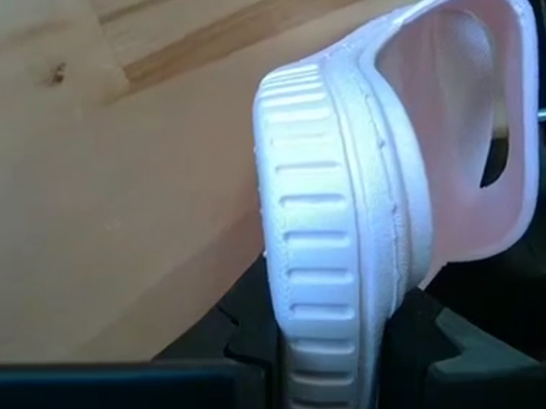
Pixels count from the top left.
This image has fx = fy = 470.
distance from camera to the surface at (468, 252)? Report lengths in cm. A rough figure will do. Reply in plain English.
The estimated depth of the surface at (468, 252) from the camera is 14 cm.
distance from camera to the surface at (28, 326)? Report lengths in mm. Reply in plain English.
The z-distance from the camera to the surface at (28, 326) is 92 mm.
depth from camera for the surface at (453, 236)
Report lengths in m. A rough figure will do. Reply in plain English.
In camera coordinates, the surface at (453, 236) has a depth of 0.15 m.
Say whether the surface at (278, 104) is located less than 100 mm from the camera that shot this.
yep
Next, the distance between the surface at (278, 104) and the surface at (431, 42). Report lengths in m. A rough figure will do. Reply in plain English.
The surface at (278, 104) and the surface at (431, 42) sit about 0.08 m from each other.
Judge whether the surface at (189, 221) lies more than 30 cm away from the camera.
nope
